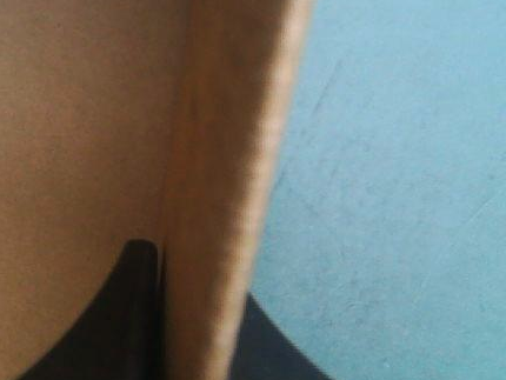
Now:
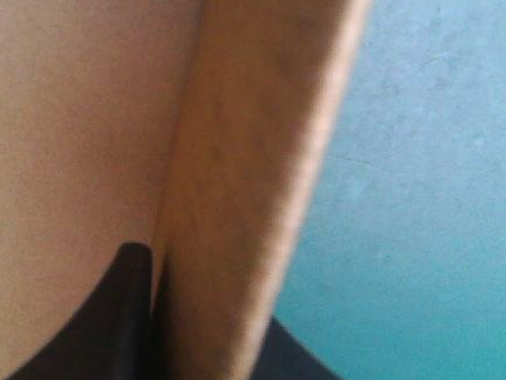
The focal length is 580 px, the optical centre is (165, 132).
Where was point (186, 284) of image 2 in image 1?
on the gripper
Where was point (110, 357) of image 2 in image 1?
on the gripper
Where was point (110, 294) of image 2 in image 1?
on the gripper
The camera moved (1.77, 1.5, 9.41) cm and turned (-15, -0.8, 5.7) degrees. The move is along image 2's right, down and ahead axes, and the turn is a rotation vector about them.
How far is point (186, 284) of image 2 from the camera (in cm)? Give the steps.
Match in image 1: it moves with the camera, so can't triangulate
Depth ≈ 9.1 cm
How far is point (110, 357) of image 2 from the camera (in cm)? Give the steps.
Match in image 1: it moves with the camera, so can't triangulate
Depth ≈ 7.7 cm
